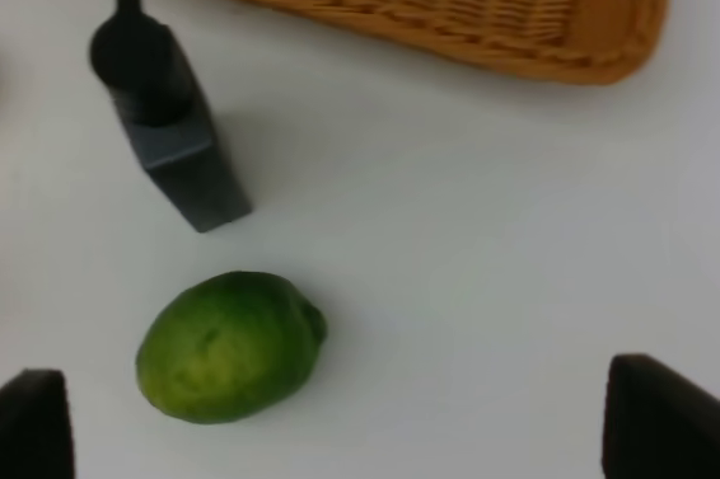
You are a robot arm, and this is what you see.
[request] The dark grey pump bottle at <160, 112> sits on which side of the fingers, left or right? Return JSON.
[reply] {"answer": "left"}
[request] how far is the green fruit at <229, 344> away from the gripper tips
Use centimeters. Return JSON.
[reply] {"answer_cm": 20.9}
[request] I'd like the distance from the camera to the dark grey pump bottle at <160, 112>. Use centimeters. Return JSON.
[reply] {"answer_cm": 28.7}
